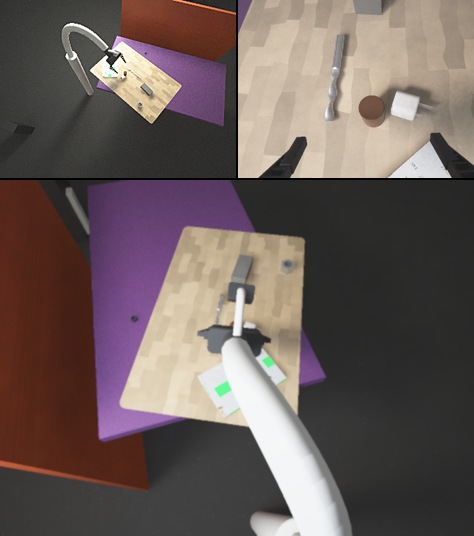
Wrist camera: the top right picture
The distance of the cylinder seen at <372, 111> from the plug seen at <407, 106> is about 40 millimeters.
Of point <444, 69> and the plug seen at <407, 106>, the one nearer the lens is the plug seen at <407, 106>.
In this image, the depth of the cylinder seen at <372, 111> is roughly 189 millimeters.
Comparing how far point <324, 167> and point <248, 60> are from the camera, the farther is point <248, 60>.
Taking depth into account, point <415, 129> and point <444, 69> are 88 millimeters apart.
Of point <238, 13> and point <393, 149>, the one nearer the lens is point <393, 149>.
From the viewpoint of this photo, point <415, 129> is 206 millimeters away.
